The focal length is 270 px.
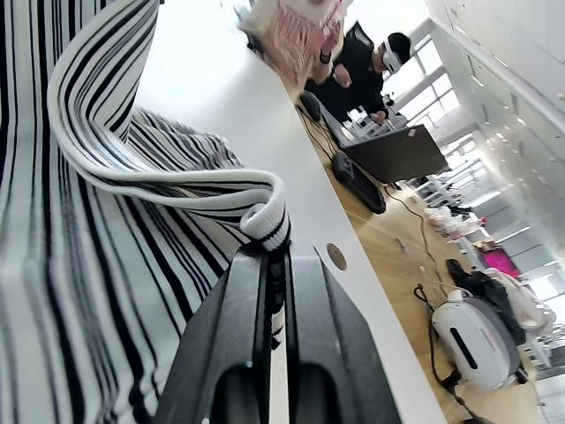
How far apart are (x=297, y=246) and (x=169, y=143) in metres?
0.23

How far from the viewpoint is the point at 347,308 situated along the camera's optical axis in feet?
0.21

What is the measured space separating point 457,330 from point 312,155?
0.47 metres

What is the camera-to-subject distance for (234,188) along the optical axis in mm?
93

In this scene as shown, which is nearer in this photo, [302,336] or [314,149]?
[302,336]

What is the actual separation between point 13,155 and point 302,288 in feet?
0.63

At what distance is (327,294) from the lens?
6.7 cm

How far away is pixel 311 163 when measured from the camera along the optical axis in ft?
1.94

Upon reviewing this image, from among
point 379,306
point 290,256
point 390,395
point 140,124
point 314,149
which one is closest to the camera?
point 390,395

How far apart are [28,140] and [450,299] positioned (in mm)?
709

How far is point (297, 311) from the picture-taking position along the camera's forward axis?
0.06m

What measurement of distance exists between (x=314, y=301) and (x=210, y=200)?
53 millimetres

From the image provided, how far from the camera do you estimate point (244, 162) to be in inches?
14.94

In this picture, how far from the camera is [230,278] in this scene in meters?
0.07

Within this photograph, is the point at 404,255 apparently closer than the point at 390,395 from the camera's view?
No

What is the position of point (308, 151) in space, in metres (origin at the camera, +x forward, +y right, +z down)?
(0.625, 0.061, -0.176)

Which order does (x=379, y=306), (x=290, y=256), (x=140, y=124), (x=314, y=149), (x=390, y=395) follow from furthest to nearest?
(x=314, y=149) > (x=379, y=306) > (x=140, y=124) > (x=290, y=256) > (x=390, y=395)

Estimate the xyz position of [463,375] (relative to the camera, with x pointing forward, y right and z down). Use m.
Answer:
(0.508, 0.345, 0.283)

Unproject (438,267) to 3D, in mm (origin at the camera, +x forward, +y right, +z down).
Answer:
(950, 552, 142)

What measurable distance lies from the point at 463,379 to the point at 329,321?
2.057 ft

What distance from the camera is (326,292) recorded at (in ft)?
0.22

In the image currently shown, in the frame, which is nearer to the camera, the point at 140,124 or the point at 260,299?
the point at 260,299

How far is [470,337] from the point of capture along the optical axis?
0.51 meters
